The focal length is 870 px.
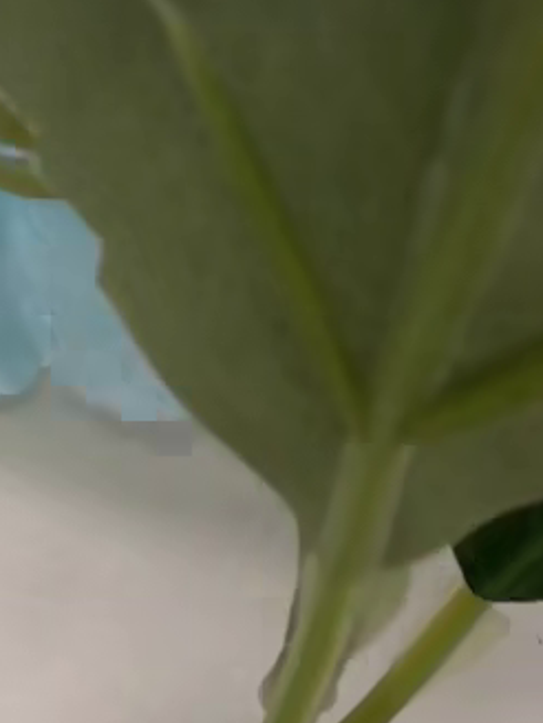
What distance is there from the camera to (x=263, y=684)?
0.10 meters

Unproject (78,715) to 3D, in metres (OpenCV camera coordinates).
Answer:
(-0.024, 0.045, 0.104)

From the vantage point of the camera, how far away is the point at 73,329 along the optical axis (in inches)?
4.18

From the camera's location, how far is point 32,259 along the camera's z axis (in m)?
0.11

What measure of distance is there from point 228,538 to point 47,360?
32 mm

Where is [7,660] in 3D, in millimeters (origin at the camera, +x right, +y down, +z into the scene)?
(-33, 37, 103)

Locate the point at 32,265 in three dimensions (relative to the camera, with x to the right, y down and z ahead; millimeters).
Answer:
(-29, -12, 106)

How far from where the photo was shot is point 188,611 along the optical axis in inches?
4.19

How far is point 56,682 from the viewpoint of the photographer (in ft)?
0.34

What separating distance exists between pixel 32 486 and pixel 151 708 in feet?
0.10

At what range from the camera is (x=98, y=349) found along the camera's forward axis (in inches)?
4.20

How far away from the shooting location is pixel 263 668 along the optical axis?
0.11 m

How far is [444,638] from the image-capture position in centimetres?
10.9

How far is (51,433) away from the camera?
0.11m
